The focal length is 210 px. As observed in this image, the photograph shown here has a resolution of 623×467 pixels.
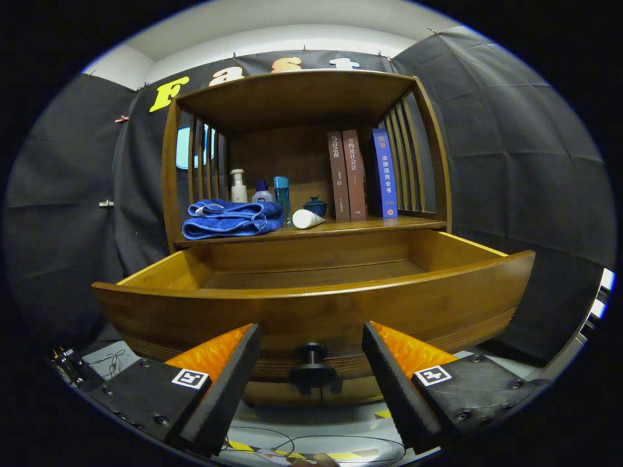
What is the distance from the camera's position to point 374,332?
0.119 meters

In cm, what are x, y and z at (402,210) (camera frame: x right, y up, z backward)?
(24.7, 7.4, -53.9)

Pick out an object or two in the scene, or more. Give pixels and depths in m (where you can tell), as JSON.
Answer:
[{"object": "drawer", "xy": [313, 292]}, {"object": "white tube", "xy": [306, 219], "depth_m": 0.384}, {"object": "countertop", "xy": [404, 224], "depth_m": 0.356}]

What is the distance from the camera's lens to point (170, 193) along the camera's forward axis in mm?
349

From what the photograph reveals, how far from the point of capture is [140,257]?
993mm

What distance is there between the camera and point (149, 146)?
910 millimetres

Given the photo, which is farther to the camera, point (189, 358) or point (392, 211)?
point (392, 211)

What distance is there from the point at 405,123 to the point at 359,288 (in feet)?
1.706

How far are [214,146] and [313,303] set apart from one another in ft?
2.077

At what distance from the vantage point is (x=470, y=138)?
64.8cm

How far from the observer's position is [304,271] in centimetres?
47.0

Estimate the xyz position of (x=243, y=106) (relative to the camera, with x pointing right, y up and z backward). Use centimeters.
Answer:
(-17.5, 38.1, -43.8)

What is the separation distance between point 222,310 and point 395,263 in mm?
419

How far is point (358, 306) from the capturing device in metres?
0.140

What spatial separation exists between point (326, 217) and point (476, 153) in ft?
2.469

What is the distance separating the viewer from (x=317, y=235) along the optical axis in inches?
13.87

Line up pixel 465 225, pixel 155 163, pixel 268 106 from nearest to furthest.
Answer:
pixel 268 106, pixel 465 225, pixel 155 163

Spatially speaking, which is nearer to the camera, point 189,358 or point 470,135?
point 189,358
